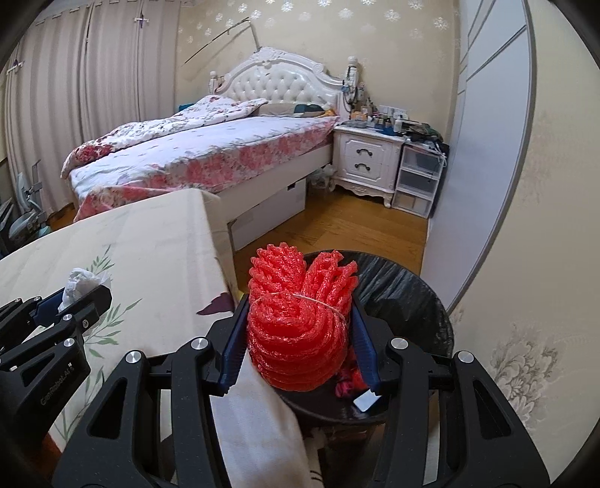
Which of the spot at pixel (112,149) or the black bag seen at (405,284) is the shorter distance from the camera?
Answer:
black bag seen at (405,284)
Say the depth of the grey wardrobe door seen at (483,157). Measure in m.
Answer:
0.451
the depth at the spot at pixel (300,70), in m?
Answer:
1.789
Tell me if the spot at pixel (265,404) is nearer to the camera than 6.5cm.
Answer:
Nope
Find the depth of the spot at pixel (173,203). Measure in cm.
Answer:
36.2
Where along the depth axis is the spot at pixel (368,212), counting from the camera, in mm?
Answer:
1667
